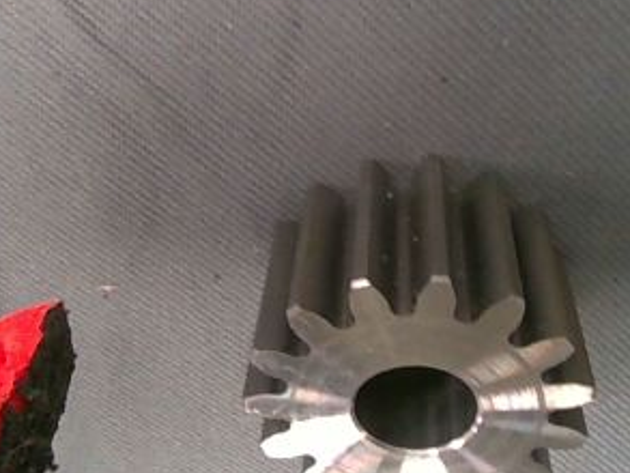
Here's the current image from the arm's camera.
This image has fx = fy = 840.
Query: I'd like to know the distance between point x=375, y=16 and point x=542, y=104. (in cm)
Result: 2.5
Query: What is the distance between point x=405, y=97 and point x=504, y=136, measured point to point in cm?
Result: 1.4
Query: How far from the camera would you say point x=405, y=97 is in cm?
Result: 10.7
Query: How far is point x=527, y=136 located from point x=89, y=336 in cm?
Result: 7.7
